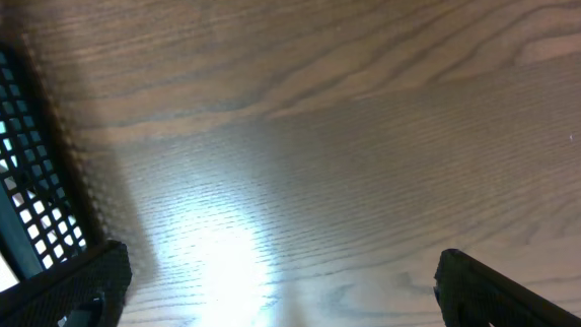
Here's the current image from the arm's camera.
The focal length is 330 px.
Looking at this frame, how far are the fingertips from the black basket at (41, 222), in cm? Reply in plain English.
23.3 centimetres.

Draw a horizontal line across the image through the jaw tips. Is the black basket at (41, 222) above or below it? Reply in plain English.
The black basket at (41, 222) appears above the jaw tips in the image.

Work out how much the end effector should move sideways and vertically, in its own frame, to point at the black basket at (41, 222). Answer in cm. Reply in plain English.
Move the gripper 17.9 centimetres left and 7.9 centimetres down.

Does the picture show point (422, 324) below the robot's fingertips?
Yes.

